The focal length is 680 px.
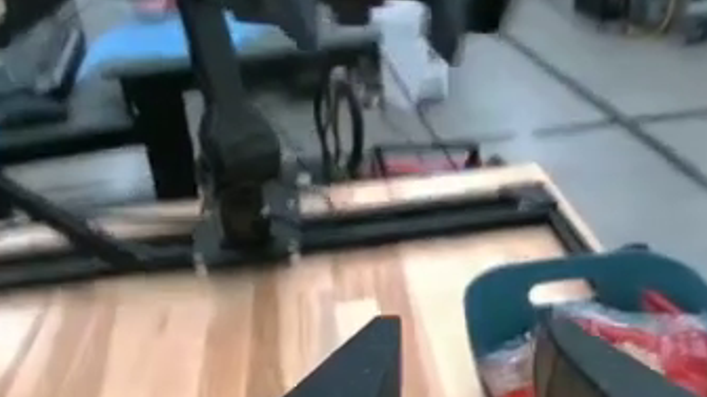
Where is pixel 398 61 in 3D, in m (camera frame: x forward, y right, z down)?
(3.753, 0.253, -0.739)

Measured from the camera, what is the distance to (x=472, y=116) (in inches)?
142.08

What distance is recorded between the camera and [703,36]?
455.1cm

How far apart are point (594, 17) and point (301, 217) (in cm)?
476.8

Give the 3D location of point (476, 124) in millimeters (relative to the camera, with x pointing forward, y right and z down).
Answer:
(3483, 634, -373)

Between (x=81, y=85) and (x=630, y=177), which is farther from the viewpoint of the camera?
(x=630, y=177)

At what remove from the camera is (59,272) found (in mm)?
809

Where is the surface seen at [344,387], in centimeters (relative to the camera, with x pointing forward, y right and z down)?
(7.9, -0.1, 2.2)

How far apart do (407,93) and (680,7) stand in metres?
2.250

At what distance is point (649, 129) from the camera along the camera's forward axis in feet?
10.758

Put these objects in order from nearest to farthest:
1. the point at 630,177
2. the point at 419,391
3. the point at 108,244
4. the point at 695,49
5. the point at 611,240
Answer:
the point at 419,391
the point at 108,244
the point at 611,240
the point at 630,177
the point at 695,49

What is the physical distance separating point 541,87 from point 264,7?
380.1cm

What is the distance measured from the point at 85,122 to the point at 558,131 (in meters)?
2.681

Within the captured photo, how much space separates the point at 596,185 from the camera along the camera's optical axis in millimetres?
2800

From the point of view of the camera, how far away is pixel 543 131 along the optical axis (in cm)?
336.5

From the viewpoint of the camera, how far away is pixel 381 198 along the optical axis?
922mm

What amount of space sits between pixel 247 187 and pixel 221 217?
2.23 inches

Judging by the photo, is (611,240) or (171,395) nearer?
(171,395)

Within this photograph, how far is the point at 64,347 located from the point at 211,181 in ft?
0.765

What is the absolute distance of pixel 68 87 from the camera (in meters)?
1.214

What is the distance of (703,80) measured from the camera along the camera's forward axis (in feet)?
12.418

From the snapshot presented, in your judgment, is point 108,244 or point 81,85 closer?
point 108,244

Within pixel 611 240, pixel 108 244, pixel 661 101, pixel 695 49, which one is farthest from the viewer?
pixel 695 49
